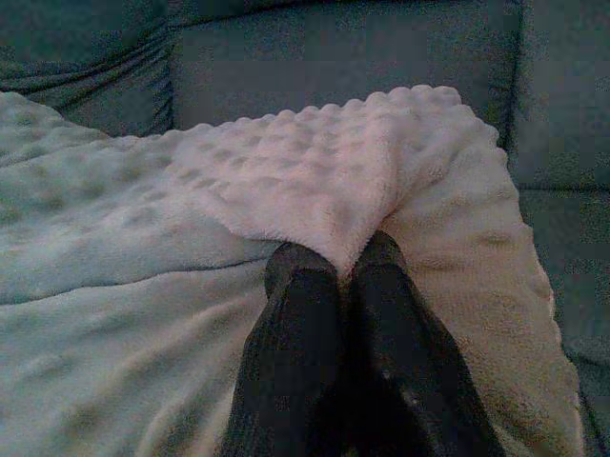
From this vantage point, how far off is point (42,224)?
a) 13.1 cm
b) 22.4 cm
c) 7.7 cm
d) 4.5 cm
a
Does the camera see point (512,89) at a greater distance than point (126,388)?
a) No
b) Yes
b
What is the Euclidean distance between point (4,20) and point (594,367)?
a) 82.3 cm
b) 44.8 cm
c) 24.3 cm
a
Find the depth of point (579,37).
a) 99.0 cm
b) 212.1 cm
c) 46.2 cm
c
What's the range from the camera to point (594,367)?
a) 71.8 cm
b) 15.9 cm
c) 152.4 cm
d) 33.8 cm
d
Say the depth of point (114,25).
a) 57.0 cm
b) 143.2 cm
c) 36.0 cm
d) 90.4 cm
a
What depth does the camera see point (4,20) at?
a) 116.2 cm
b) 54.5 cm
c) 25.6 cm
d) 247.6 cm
b
